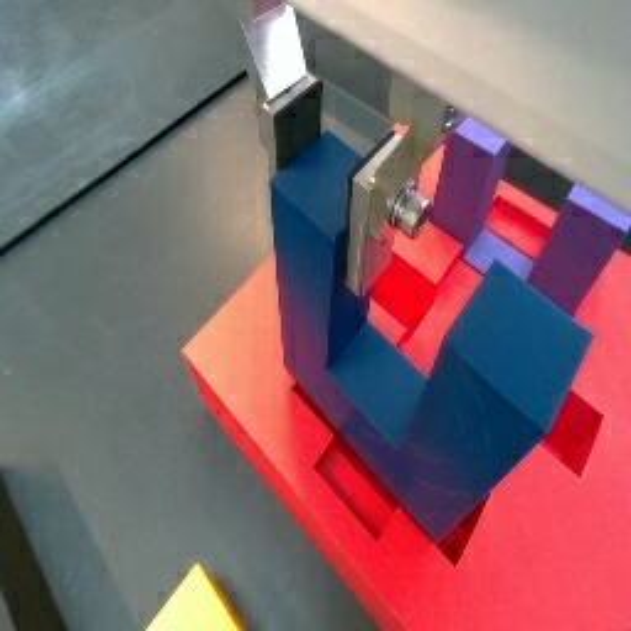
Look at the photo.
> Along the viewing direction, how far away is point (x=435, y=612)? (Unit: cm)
16.6 centimeters
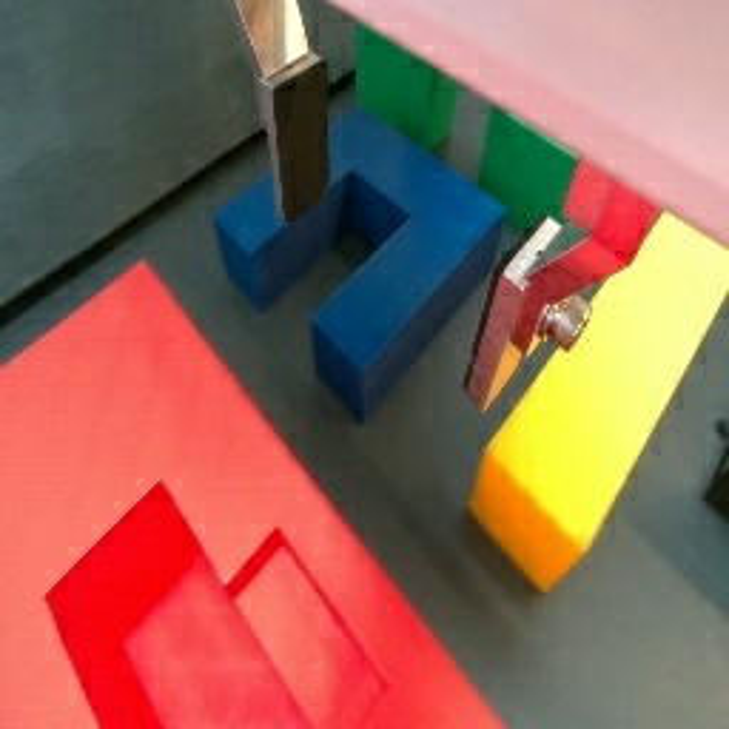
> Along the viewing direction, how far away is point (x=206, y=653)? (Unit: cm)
14.7 centimeters
